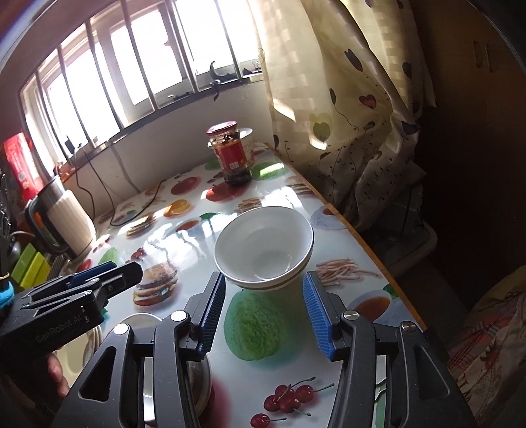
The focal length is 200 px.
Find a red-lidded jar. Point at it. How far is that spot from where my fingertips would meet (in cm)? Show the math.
Where the fingertips would meet: at (264, 279), depth ≈ 12.9 cm
Red-lidded jar: at (225, 142), depth ≈ 37.1 cm
Forward = object depth − fingertip depth = 37.1 − 12.9 = 24.2 cm
Right of the fingertips ≈ -7.4 cm
Down from the fingertips ≈ -19.7 cm
Distance = √(forward² + right² + down²) = √(24.2² + (-7.4)² + (-19.7)²) = 32.1 cm
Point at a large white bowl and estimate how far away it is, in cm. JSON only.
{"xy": [263, 249], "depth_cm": 25.3}
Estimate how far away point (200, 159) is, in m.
0.622
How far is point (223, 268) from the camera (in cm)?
20.5
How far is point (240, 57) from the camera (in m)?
0.480
